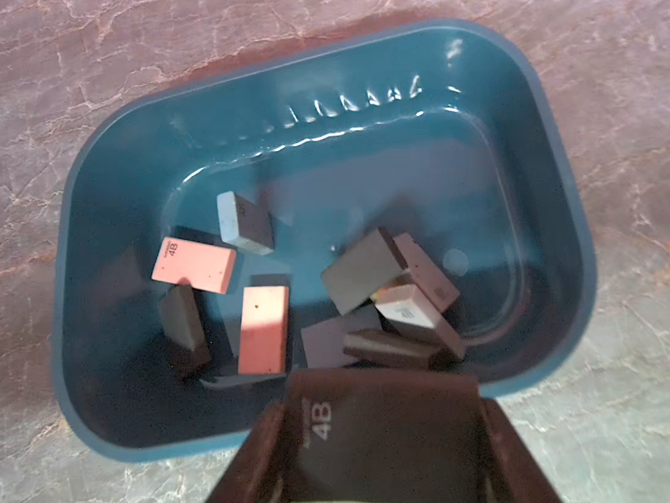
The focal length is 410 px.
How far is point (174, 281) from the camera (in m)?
0.243
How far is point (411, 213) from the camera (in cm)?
24.5
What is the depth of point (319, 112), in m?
0.250
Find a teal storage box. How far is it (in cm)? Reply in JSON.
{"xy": [344, 140], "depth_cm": 26.3}
